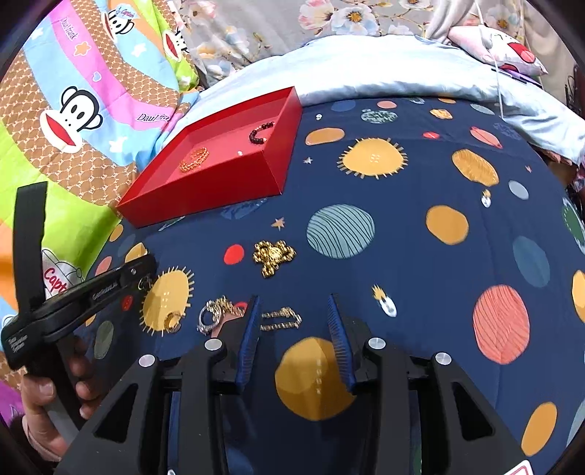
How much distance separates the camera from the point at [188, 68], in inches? 27.5 inches
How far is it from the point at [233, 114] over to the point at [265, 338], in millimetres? 391 millimetres
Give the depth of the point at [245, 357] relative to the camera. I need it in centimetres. 7.8 centimetres
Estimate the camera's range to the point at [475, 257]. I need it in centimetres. 11.4 centimetres
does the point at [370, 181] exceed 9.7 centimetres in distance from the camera Yes
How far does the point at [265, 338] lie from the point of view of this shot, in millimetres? 131 millimetres
